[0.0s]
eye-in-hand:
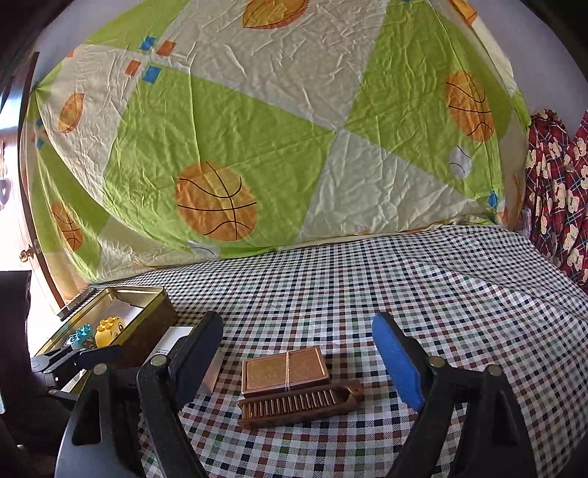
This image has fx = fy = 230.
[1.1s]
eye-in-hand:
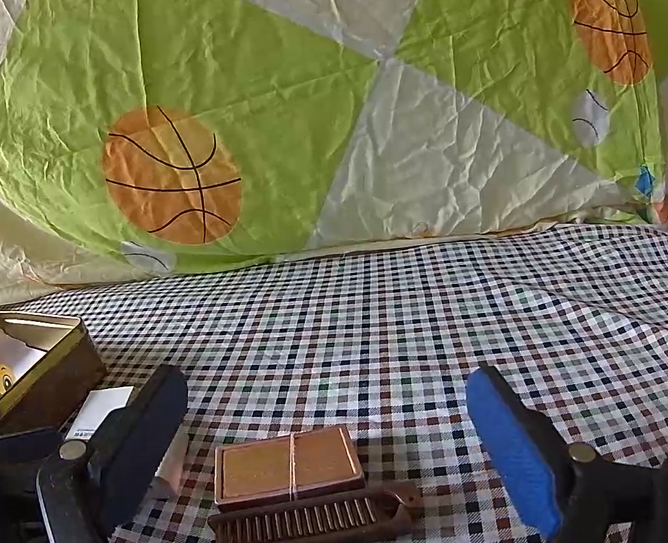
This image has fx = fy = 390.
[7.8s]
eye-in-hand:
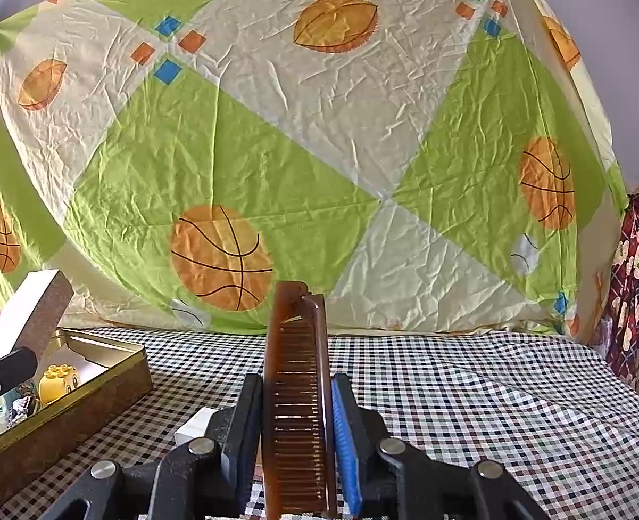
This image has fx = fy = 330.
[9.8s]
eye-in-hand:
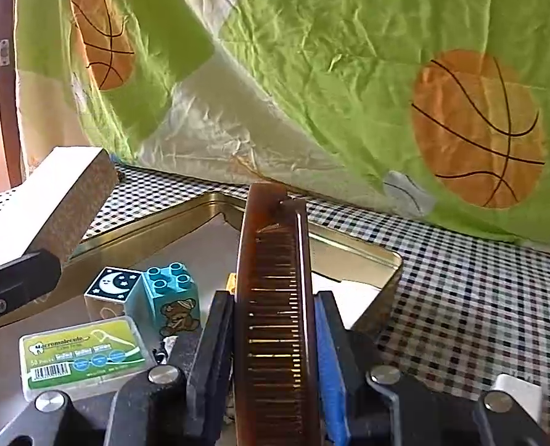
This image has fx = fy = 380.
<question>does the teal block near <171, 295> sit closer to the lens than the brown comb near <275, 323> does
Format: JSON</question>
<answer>{"value": false}</answer>
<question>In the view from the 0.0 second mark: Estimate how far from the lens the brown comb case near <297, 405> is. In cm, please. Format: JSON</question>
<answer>{"value_cm": 14.4}</answer>
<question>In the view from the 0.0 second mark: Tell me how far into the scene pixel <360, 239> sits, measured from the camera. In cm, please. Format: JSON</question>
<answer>{"value_cm": 41.9}</answer>
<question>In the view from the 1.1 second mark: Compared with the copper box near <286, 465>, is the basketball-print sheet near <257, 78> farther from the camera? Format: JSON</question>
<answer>{"value": true}</answer>
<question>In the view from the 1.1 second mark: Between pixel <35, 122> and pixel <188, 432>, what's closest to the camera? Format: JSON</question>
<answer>{"value": "pixel <188, 432>"}</answer>
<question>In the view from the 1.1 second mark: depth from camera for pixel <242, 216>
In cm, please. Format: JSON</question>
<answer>{"value_cm": 39.6}</answer>
